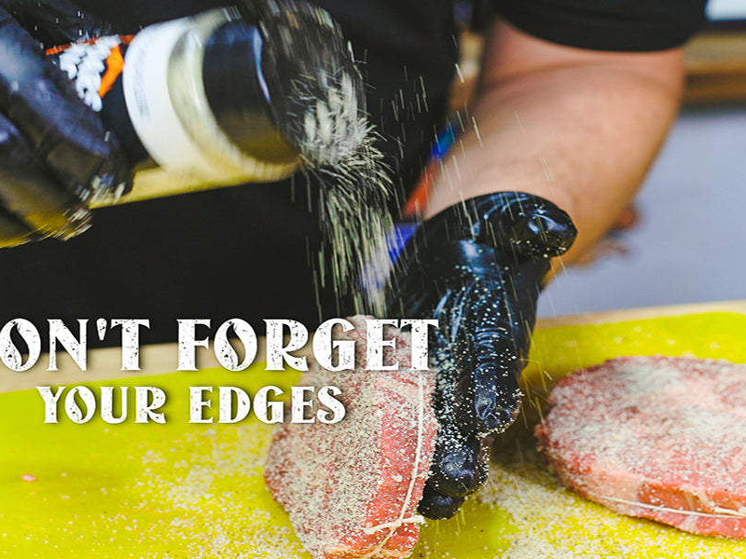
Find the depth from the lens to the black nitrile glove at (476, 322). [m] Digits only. 0.665
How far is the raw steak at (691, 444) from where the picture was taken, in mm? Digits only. 675
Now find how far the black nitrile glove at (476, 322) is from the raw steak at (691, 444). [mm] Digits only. 109
